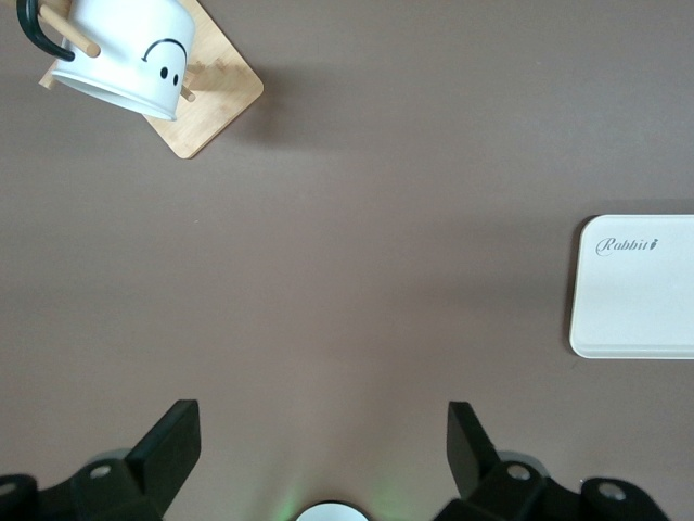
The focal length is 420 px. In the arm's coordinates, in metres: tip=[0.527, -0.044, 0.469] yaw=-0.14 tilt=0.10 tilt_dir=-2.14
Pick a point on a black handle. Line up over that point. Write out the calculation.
Black handle: at (29, 18)
Spot straight below the gripper: (356, 251)
Error right in the image: about -0.214 m
Error up in the image: about 0.210 m
Image right, in the arm's axes = (cos(yaw), sin(yaw)) = (cos(-0.14), sin(-0.14)) = (0.990, -0.140)
Image up, in the arm's axes = (-sin(yaw), cos(yaw)) = (0.140, 0.990)
Move = error right * image right + error up * image up = -0.214 * (0.990, -0.140) + 0.210 * (0.140, 0.990) = (-0.182, 0.238) m
Target = tip + move = (0.527, -0.044) + (-0.182, 0.238) = (0.345, 0.194) m
Length of the move = sqrt((-0.182)^2 + 0.238^2) = 0.300 m
Lined up to begin with (within 0.02 m)? 0.300 >= 0.02, so no
